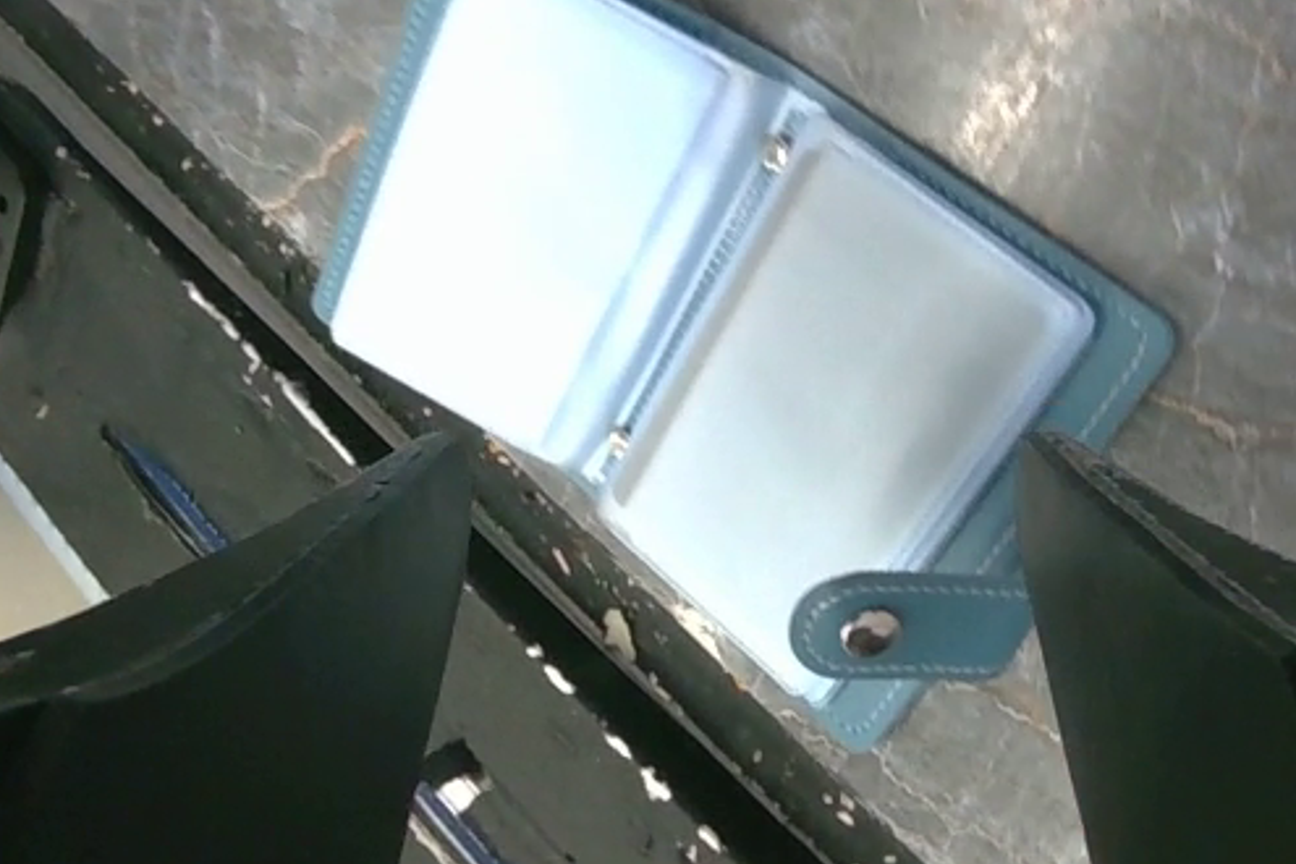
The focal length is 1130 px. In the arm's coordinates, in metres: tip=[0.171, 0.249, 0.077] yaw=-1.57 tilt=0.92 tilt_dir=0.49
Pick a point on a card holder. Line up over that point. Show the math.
Card holder: pixel (661, 263)
Going straight down, the gripper lands at: (912, 394)
Gap right in the picture: about -0.052 m
Gap up in the picture: about 0.022 m
Picture right, in the arm's axes = (cos(yaw), sin(yaw)) = (cos(-1.57), sin(-1.57)) = (0.001, -1.000)
Picture up, in the arm's axes = (-sin(yaw), cos(yaw)) = (1.000, 0.001)
Move = gap right * picture right + gap up * picture up = -0.052 * (0.001, -1.000) + 0.022 * (1.000, 0.001) = (0.022, 0.052) m
Target = tip + move = (0.171, 0.249) + (0.022, 0.052) = (0.193, 0.301) m
Length of the move = sqrt(0.022^2 + 0.052^2) = 0.056 m
Lined up before moving (within 0.02 m)? 0.056 >= 0.02, so no
